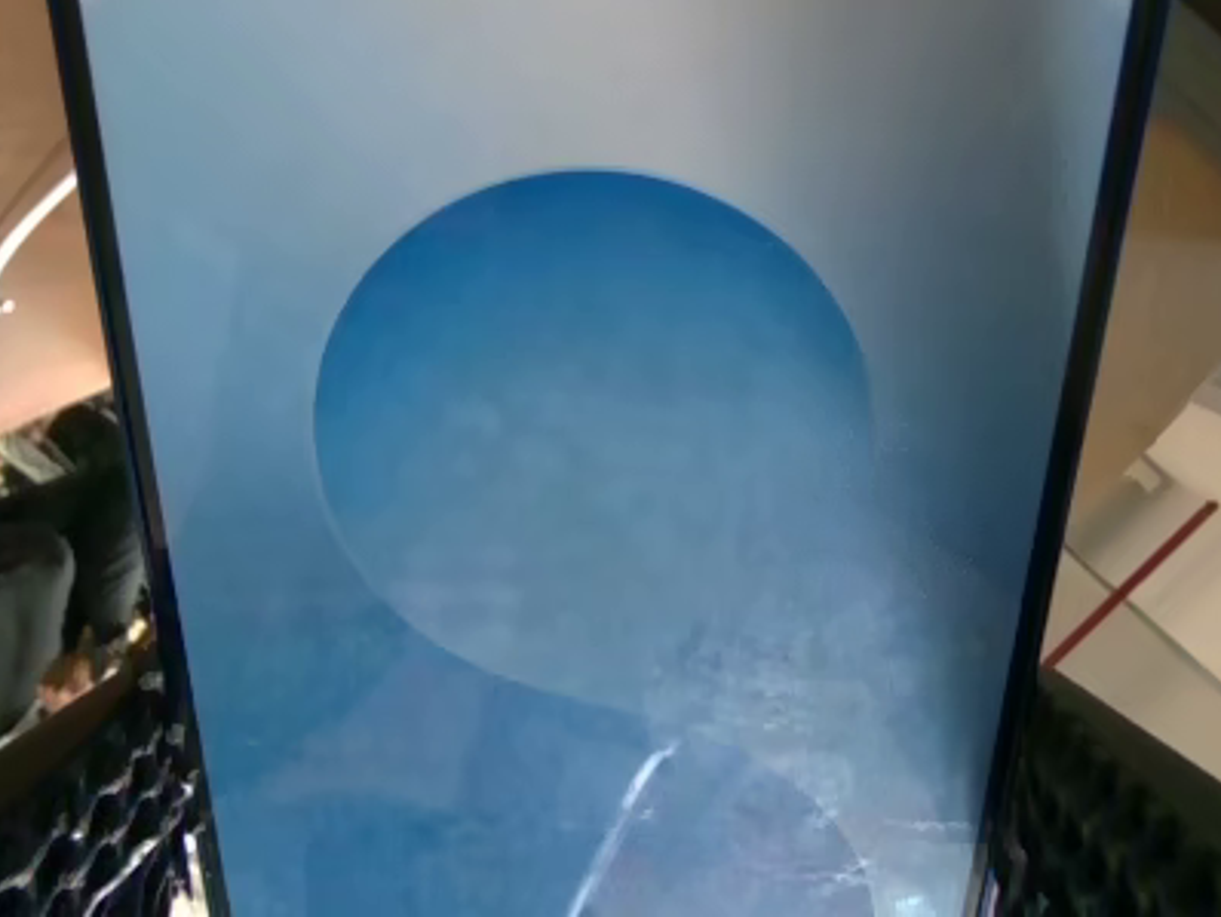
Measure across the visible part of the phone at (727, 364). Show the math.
Real span ≈ 7.6 cm
Opposite edges: (115, 364), (1093, 364)
Span in pixels = 1093 − 115 = 978 px
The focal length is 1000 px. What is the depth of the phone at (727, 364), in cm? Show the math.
Distance from the camera = focal length × real span / span in pixels = 1000 × 7.6 / 978 = 7.8 cm
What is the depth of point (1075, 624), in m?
2.91
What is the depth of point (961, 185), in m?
0.07
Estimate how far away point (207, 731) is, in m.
0.09
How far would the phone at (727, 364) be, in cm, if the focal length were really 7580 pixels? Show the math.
Distance from the camera = focal length × real span / span in pixels = 7580 × 7.6 / 978 = 58.9 cm
